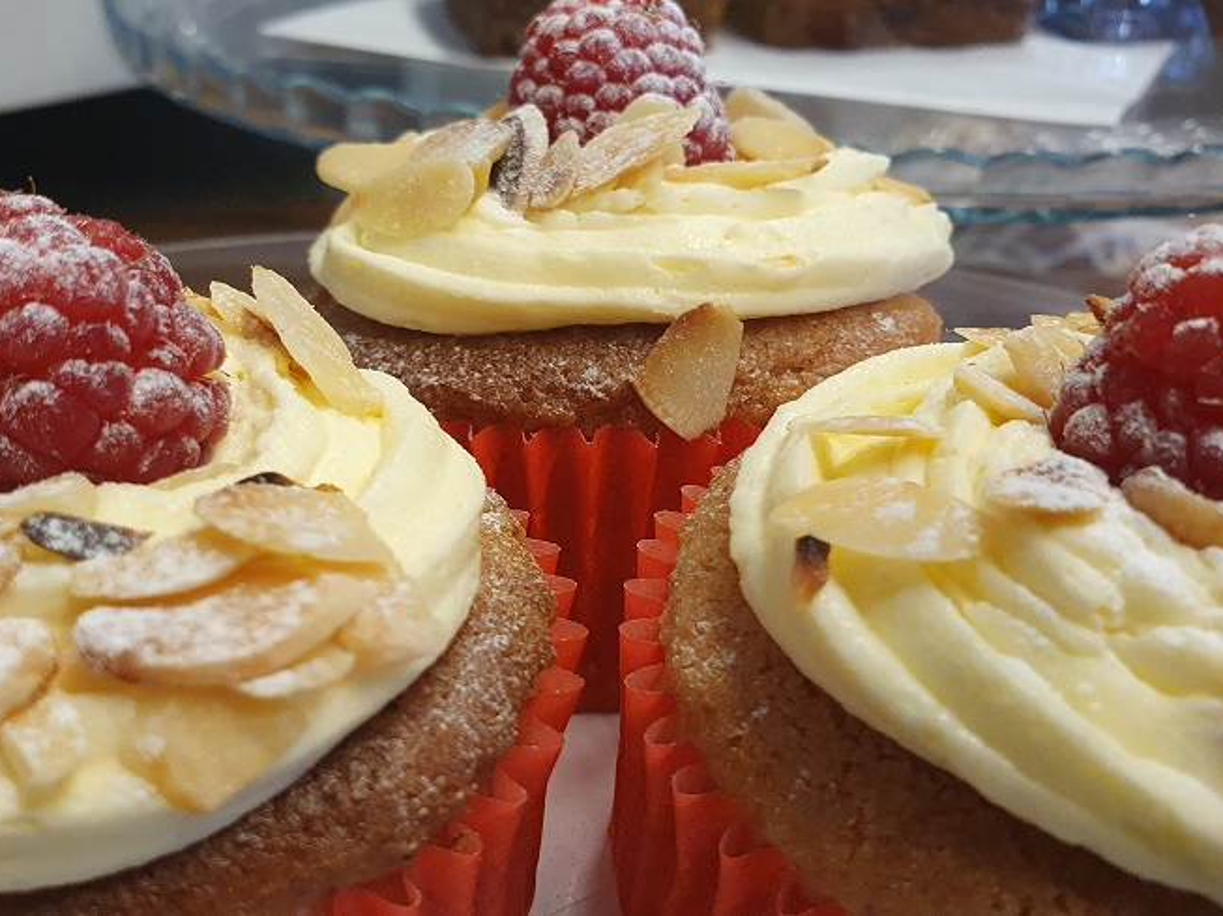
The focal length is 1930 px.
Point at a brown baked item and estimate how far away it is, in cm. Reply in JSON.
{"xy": [617, 358], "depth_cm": 16.8}
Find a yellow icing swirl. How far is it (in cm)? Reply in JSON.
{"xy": [647, 255], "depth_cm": 16.7}
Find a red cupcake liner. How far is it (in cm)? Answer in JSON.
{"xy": [594, 508], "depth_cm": 17.6}
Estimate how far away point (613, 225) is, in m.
0.17
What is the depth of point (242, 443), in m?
0.14
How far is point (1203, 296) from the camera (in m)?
0.12
